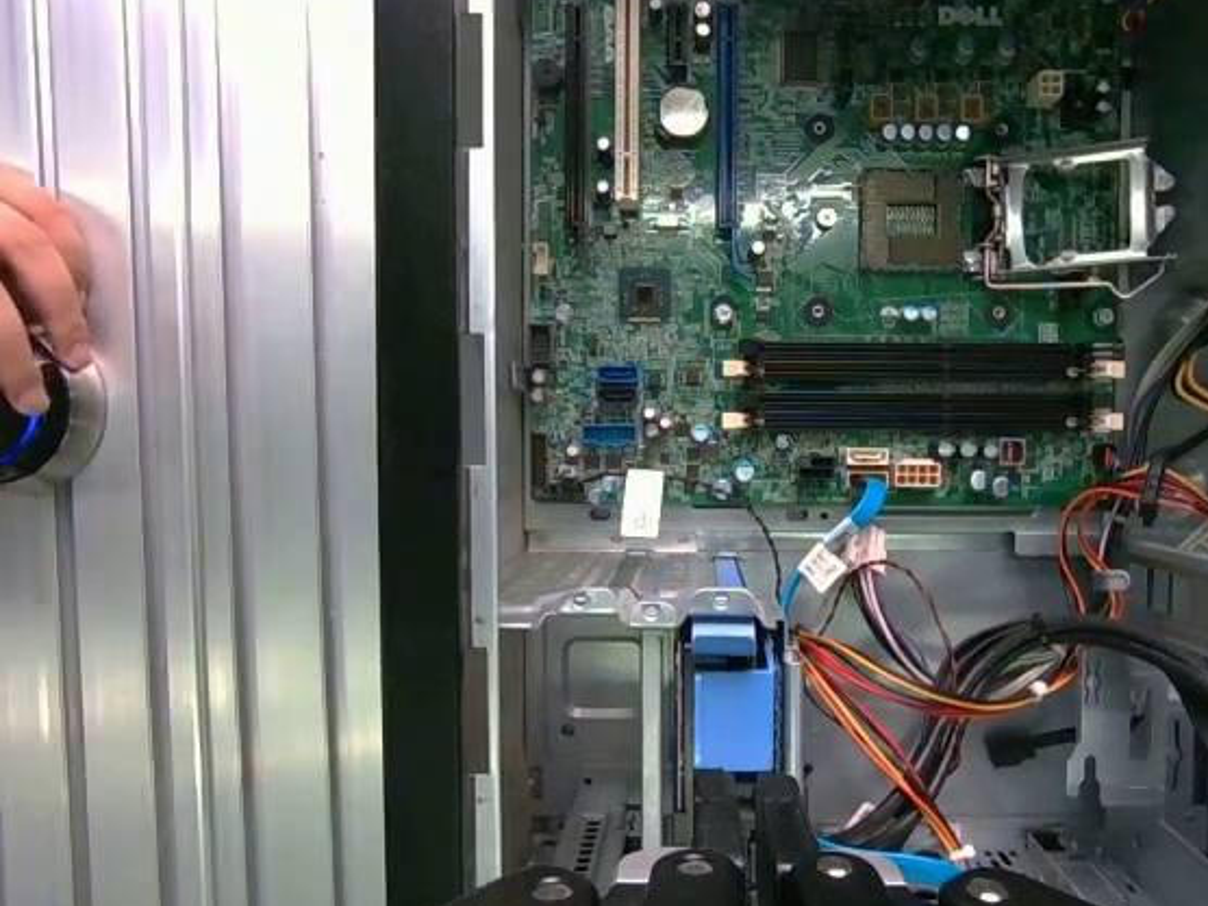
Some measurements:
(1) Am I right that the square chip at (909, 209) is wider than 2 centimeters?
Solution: Yes.
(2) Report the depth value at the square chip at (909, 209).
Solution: 0.352 meters.
